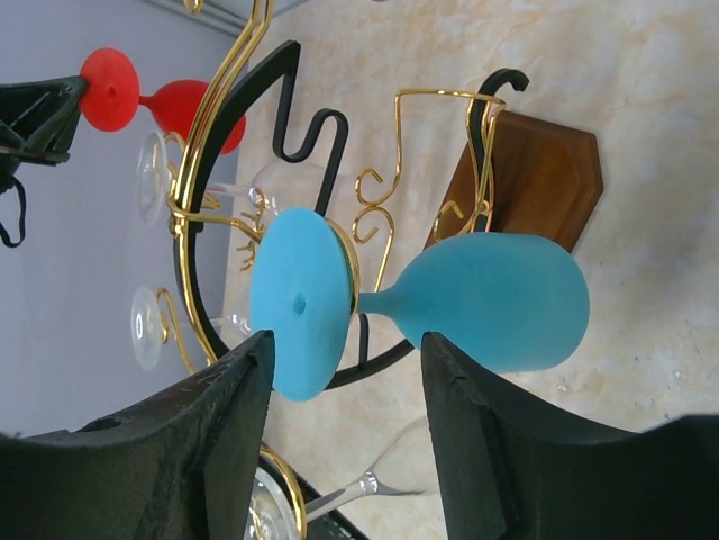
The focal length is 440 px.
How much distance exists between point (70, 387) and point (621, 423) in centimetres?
83.5

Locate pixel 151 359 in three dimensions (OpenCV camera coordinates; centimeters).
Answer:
(-17.3, 7.1, 36.4)

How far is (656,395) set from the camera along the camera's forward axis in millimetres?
316

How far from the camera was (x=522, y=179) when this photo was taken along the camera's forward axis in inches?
14.90

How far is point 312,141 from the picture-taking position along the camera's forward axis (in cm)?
26.6

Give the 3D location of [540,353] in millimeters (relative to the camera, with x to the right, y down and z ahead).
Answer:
(94, 41, 228)

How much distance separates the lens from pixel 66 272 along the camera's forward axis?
72.9 centimetres

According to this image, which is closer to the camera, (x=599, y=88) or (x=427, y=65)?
(x=599, y=88)

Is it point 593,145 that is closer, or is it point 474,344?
point 474,344

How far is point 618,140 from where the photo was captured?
338 millimetres

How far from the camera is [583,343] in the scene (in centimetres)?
35.5

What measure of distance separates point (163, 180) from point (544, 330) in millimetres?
267

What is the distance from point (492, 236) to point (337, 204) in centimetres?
38.0

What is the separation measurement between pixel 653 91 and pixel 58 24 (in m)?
0.791

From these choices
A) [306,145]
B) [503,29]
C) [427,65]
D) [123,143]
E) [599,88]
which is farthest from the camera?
[123,143]

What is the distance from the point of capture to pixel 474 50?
0.438 m

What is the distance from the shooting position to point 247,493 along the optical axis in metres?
0.107

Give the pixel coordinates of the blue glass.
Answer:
(483, 297)
